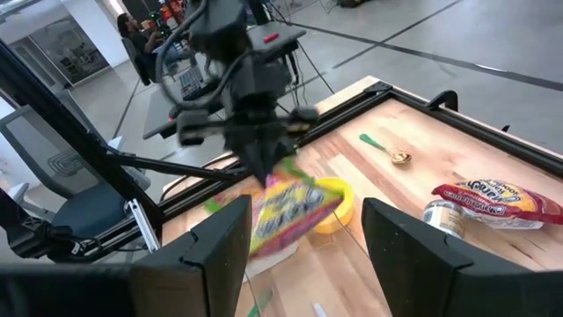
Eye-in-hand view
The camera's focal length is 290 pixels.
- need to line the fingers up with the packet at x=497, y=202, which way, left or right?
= right
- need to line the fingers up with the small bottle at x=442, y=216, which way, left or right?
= right
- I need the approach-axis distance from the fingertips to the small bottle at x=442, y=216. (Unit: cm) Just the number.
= 26.9
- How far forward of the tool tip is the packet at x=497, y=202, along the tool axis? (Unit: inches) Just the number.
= 9.9
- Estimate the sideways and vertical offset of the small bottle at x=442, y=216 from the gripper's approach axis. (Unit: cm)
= 22.8 right, 17.0 down
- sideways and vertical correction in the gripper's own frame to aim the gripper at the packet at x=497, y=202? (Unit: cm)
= 29.0 right, 13.9 down
